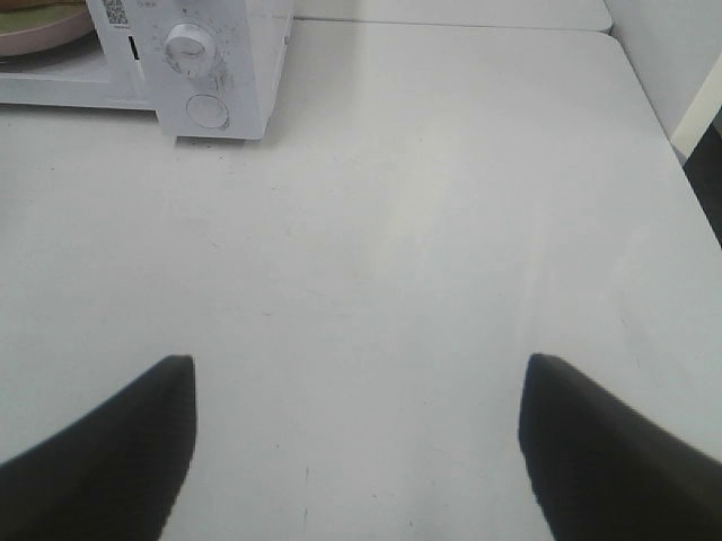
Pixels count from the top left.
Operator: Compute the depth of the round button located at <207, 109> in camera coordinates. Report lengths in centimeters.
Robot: About 49.1 cm from the camera.
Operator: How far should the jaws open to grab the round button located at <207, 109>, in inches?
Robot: roughly 1.4 in
